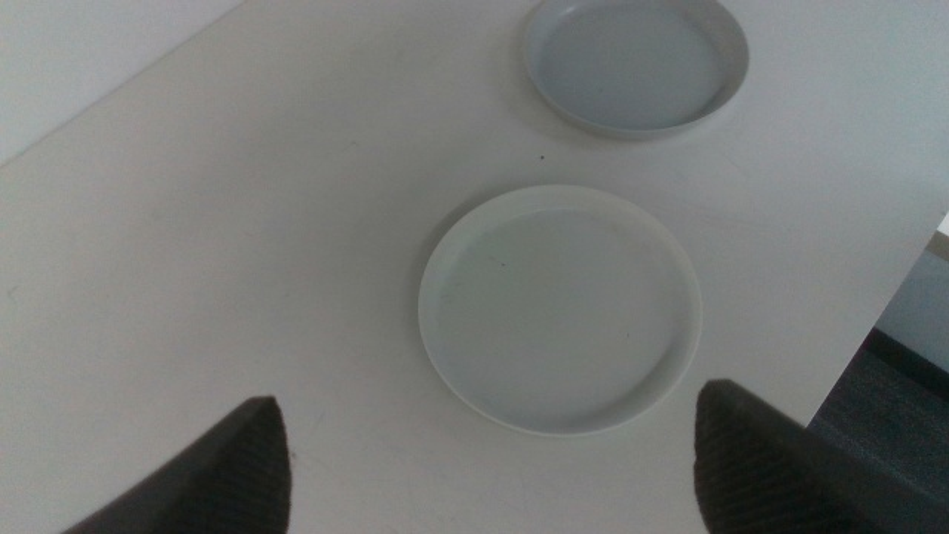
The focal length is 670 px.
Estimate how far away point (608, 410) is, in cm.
43.5
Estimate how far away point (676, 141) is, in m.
0.553
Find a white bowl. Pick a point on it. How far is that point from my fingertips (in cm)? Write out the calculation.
Where the fingertips would meet: pixel (496, 442), depth ≈ 11.9 cm
White bowl: pixel (562, 306), depth ≈ 47.4 cm
Ahead = object depth - fingertip depth = 47.4 - 11.9 = 35.5 cm
Right of the fingertips ≈ 5.9 cm
Down from the fingertips ≈ -0.4 cm
Distance = sqrt(ahead^2 + right^2 + down^2) = sqrt(35.5^2 + 5.9^2 + (-0.4)^2) = 36.0 cm
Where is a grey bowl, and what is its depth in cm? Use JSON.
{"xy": [636, 61], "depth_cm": 60.7}
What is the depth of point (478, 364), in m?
0.456
